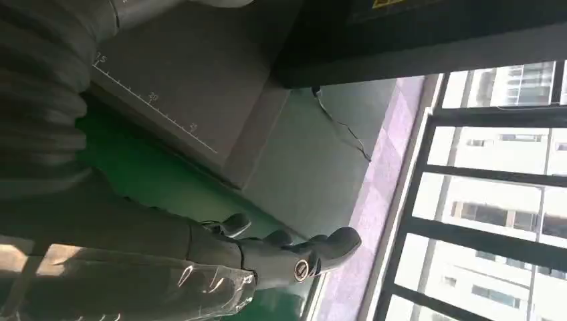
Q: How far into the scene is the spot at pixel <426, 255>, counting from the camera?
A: roughly 1363 mm
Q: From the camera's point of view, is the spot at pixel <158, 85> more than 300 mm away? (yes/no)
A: no
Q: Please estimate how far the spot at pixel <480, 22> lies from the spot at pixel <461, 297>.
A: roughly 1416 mm
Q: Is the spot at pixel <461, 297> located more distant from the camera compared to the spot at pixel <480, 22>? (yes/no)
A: yes
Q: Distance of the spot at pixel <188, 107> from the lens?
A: roughly 256 mm
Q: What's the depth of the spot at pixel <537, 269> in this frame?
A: roughly 1136 mm
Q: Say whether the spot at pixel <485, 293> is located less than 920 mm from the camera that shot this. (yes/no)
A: no
